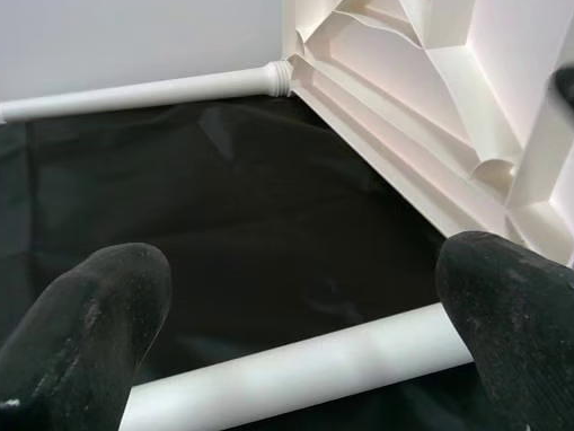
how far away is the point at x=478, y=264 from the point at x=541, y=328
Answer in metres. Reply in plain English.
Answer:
Best guess: 0.019 m.
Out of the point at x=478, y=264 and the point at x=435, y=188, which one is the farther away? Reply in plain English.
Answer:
That would be the point at x=435, y=188.
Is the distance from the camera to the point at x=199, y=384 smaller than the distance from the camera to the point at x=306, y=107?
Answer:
yep
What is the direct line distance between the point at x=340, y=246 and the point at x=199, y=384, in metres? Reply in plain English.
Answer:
About 0.183 m, straight-line.
